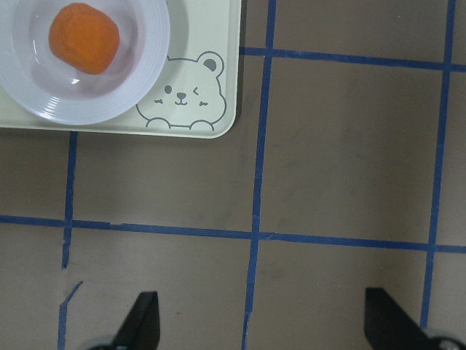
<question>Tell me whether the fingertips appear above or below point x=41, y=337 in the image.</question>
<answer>Above.</answer>
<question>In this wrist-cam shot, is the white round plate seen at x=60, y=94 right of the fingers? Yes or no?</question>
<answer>No.</answer>
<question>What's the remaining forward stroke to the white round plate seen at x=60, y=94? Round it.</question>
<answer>About 11 inches.</answer>
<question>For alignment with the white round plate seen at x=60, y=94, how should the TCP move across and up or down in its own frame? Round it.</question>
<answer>Left 9 inches, then up 5 inches.</answer>
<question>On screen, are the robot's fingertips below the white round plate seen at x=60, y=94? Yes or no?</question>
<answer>Yes.</answer>
